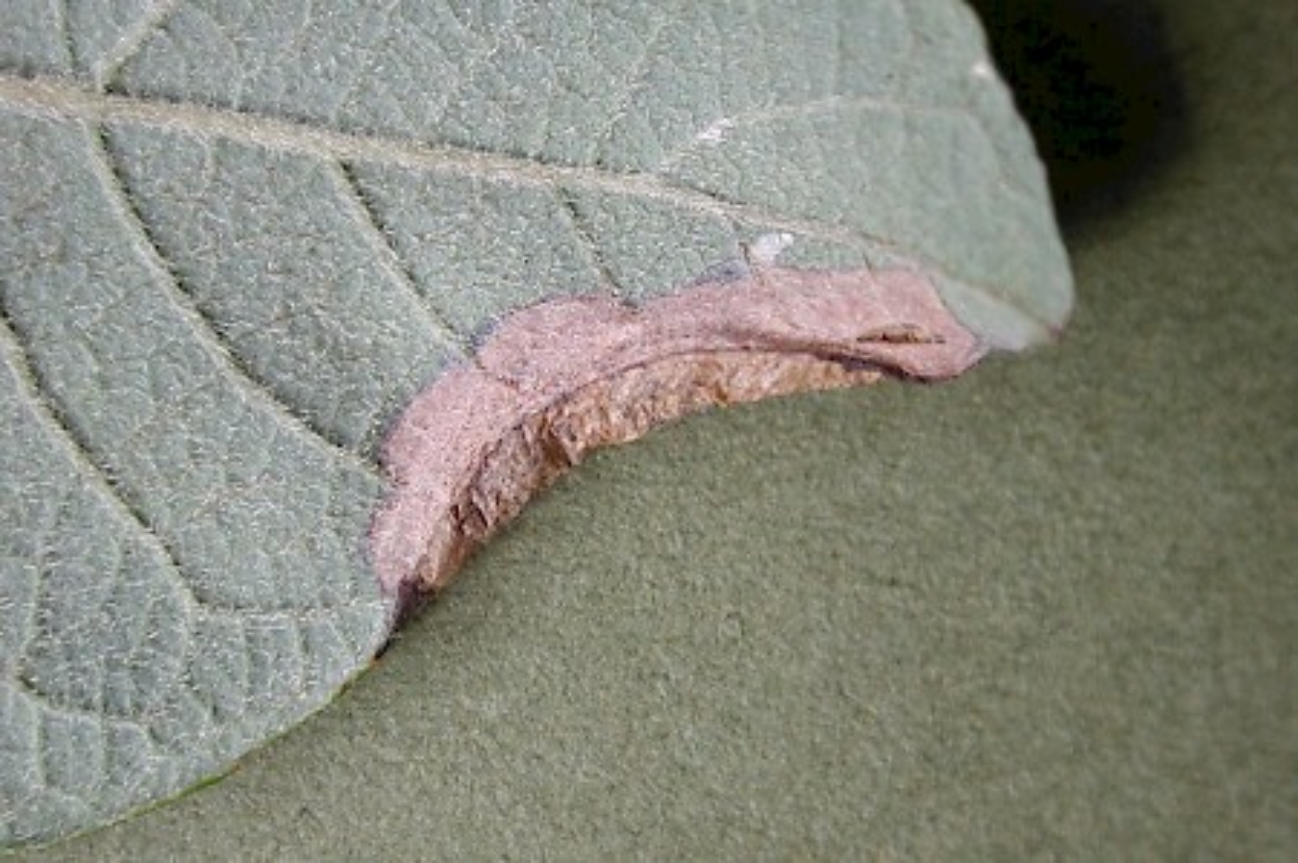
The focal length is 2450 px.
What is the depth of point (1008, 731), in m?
0.092
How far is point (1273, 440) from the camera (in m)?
0.092
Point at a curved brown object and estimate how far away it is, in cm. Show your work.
Position in the image: (630, 393)
Edge pixels: (370, 532), (930, 284)
Span in pixels = √((930 − 370)² + (532 − 284)²) = 612 px
Real span ≈ 1.9 cm
Distance = focal length × real span ÷ span in pixels = 2450 × 1.9 ÷ 612 = 7.6 cm
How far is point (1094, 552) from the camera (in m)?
0.092
